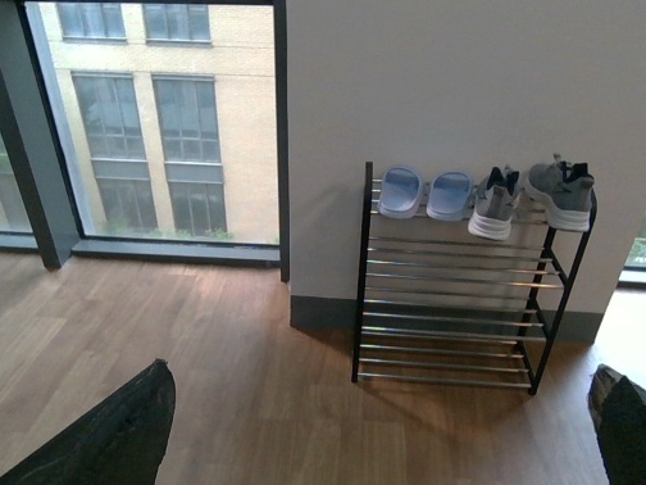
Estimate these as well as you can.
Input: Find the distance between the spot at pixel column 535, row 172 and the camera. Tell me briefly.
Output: 43.3 inches, roughly.
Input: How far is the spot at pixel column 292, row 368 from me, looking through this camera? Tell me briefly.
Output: Close to 49.6 inches.
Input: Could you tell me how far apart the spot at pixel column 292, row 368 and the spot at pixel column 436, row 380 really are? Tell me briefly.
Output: Best guess: 13.8 inches.
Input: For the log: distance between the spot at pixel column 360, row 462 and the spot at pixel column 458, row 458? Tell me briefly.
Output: Around 7.9 inches, point to point.
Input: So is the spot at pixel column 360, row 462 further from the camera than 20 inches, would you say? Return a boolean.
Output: true
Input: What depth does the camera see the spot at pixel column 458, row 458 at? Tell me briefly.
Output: It's roughly 40.2 inches from the lens.
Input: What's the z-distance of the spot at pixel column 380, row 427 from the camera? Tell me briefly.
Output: The camera is 43.0 inches from the spot at pixel column 380, row 427.
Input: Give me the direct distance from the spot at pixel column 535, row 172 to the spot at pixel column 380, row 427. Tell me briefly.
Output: My estimate is 25.4 inches.
